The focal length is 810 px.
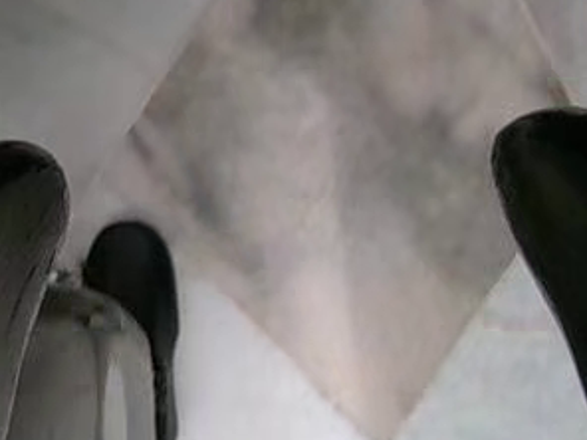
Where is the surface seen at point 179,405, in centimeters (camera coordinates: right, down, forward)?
(-9.3, 15.0, 64.8)

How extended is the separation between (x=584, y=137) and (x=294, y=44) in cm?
55.3

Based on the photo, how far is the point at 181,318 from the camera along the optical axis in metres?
0.642

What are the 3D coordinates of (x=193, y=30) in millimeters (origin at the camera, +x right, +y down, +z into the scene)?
(-79, -149, 622)

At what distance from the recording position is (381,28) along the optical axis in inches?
25.13

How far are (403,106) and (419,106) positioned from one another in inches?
0.49

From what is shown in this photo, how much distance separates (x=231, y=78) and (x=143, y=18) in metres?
0.084

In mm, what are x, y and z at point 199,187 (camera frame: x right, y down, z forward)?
(-76, -26, 634)

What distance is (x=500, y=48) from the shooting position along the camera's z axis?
0.652m

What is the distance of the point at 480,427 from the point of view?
67.5 cm

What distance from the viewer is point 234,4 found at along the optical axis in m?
0.623

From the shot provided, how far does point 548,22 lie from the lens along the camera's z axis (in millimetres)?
655

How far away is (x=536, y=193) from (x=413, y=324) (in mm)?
574

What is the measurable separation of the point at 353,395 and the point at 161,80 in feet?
0.964

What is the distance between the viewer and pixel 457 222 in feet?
2.162

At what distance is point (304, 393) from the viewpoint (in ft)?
2.156

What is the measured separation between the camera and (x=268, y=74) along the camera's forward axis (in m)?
0.632

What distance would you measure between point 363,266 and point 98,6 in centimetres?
29.5
